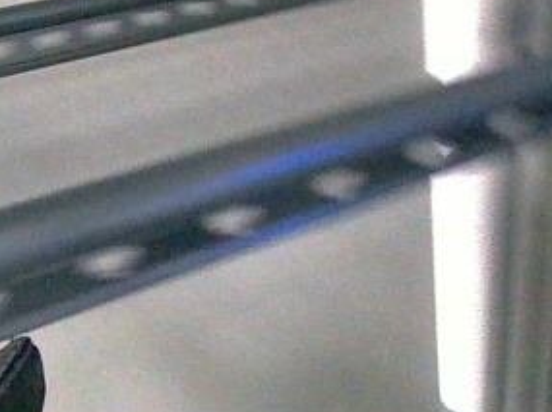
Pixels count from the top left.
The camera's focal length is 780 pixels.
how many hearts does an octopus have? An octopus has three hearts.
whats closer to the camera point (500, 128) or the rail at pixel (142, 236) The rail at pixel (142, 236).
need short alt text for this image Blurry close-up of dark perforated bars slanting across a pale grey background.
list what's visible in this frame Two dark bars with rows of holes, a pale grey surface behind them, a bright white vertical strip on the right, and a black tip at the lower left.
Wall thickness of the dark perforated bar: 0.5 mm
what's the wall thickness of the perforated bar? The wall thickness of the perforated bar is 0.5 mm.
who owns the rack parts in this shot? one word Unknown
